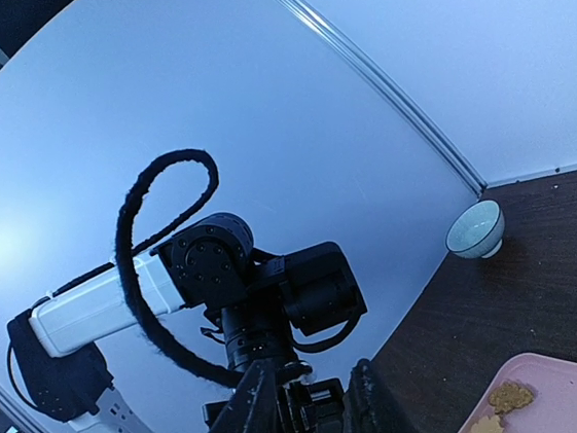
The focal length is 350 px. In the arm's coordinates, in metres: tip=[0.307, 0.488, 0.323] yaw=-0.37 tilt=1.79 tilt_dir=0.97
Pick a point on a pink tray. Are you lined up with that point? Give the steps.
Pink tray: pixel (561, 385)
Spot straight below the gripper: below the picture
Error right in the picture ≈ 0.058 m
Error up in the picture ≈ 0.145 m
Picture right, in the arm's axes = (cos(yaw), sin(yaw)) = (cos(-0.37), sin(-0.37)) = (0.932, -0.362)
Picture up, in the arm's axes = (-sin(yaw), cos(yaw)) = (0.362, 0.932)
Move = error right × picture right + error up × picture up = 0.058 × (0.932, -0.362) + 0.145 × (0.362, 0.932) = (0.107, 0.114) m
Goal = tip + move = (0.307, 0.488) + (0.107, 0.114) = (0.414, 0.602) m
Length of the move = √(0.107² + 0.114²) = 0.156 m
Lined up (within 0.02 m)? 0.156 ≥ 0.02, so no
